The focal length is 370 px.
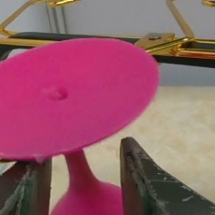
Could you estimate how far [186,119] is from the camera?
648 mm

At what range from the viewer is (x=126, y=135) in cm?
62.6

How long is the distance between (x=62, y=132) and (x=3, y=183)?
0.023 meters

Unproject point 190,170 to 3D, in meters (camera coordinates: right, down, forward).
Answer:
(0.117, 0.090, 0.530)

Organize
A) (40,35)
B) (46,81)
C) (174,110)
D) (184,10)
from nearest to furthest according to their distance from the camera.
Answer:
(46,81)
(40,35)
(174,110)
(184,10)

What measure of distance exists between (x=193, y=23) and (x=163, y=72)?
125mm

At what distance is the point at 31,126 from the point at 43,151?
13 mm

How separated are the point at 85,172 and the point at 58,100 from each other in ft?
0.121

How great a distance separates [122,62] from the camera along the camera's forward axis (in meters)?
0.130

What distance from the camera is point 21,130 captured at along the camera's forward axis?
112 millimetres

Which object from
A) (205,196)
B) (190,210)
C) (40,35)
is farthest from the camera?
(205,196)

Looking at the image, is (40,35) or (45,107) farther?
(40,35)

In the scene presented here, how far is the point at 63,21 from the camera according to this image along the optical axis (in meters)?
0.802

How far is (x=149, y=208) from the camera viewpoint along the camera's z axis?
0.082 m

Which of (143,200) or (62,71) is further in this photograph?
(62,71)

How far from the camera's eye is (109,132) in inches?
4.19

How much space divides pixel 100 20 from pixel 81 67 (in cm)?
68.6

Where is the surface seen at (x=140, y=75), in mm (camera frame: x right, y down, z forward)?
(11, -11, 123)

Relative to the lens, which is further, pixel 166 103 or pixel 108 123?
pixel 166 103

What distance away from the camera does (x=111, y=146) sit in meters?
0.603

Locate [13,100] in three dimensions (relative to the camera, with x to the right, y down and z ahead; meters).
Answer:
(-0.032, -0.002, 0.124)

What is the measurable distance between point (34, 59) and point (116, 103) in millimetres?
45

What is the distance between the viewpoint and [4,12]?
2.056ft
